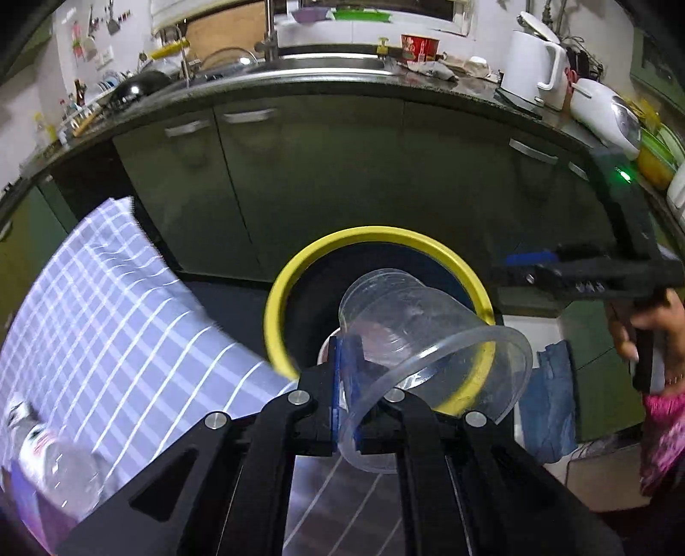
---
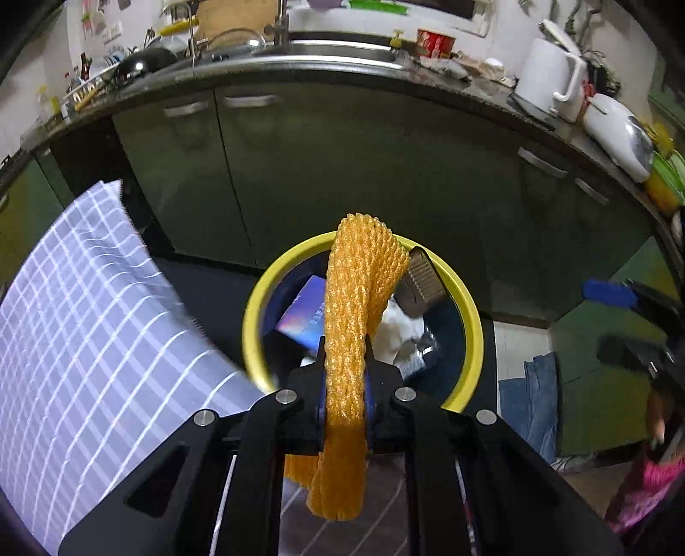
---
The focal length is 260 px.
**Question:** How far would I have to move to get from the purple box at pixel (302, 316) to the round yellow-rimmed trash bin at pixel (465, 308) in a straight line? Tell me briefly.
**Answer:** Around 6.9 in.

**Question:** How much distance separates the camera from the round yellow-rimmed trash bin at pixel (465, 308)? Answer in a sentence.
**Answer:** It's roughly 10.0 in from the lens.

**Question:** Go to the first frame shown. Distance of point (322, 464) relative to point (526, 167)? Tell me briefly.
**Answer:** Somewhere around 25.9 in.

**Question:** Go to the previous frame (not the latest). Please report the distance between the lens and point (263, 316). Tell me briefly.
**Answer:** 38.9 in from the camera.

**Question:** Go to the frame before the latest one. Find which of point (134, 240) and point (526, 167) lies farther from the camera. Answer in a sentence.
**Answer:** Point (526, 167) is the farther one.

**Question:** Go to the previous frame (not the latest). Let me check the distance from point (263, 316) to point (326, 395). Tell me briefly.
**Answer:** Approximately 37.7 in.

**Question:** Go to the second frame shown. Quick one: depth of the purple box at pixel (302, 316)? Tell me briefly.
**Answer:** Roughly 11.1 in from the viewpoint.

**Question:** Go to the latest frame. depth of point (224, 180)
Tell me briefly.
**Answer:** 24.6 in.

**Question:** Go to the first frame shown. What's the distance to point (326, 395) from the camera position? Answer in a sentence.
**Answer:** The camera is 3.2 in from point (326, 395).

